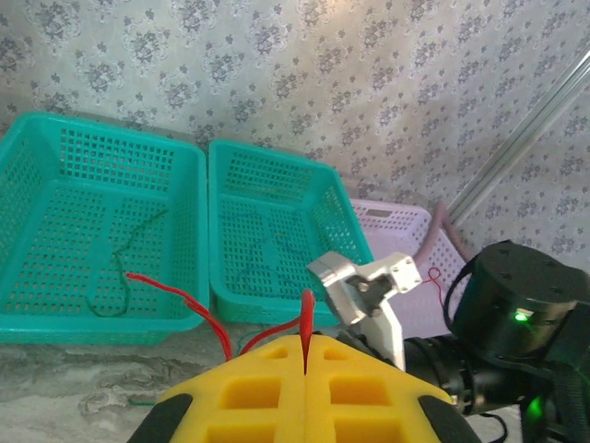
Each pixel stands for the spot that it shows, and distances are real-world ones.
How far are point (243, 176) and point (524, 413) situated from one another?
57.4 centimetres

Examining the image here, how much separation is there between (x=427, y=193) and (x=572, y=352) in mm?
777

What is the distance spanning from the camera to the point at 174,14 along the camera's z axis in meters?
0.517

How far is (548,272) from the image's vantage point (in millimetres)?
220

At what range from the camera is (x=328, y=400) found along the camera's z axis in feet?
0.207

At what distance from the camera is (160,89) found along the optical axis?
23.20 inches

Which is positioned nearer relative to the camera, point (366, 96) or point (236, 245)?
point (236, 245)

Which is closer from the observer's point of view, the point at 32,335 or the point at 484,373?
the point at 484,373

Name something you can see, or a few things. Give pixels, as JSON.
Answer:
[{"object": "red cable", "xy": [184, 296]}, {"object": "green cable", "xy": [120, 268]}]

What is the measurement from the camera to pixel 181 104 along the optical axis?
0.616 m

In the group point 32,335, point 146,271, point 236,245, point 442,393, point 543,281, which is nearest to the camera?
point 442,393

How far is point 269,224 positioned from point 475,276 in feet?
1.657

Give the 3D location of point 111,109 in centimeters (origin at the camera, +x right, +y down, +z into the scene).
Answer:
(-30.9, -18.5, 58.9)

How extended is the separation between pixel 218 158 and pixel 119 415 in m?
0.418

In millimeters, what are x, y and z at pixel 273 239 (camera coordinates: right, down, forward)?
(-49, 32, 677)

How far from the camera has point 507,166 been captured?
89.9cm

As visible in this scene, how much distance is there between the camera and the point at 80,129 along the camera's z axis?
0.545m

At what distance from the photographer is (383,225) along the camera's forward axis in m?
0.813
